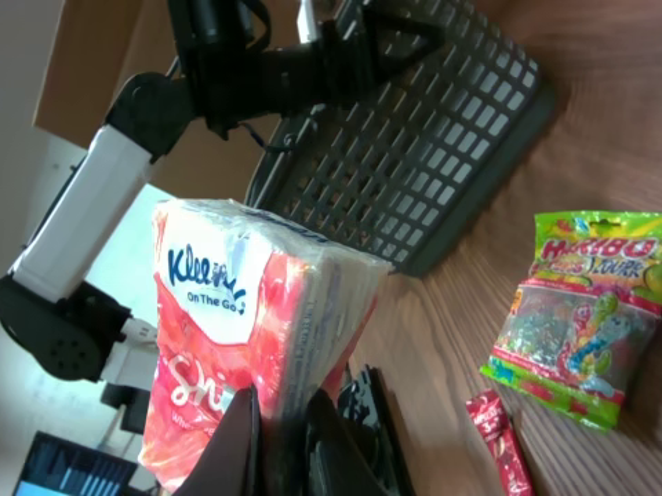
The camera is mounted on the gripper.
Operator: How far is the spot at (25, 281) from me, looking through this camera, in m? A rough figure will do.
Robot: Approximately 0.39 m
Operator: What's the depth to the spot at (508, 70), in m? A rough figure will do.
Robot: Approximately 0.56 m
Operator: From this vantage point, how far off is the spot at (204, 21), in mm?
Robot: Approximately 369 mm
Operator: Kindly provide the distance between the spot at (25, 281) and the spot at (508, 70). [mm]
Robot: Approximately 584 mm
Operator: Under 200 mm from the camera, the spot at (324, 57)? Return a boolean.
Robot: False
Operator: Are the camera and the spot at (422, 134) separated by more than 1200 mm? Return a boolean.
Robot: False
